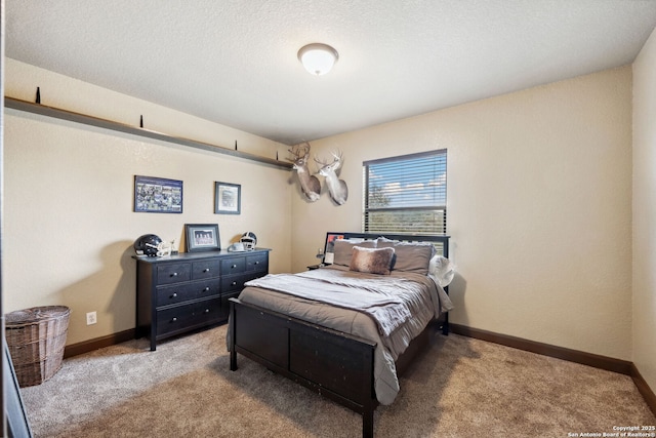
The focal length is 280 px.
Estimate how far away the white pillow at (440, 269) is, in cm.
307.4
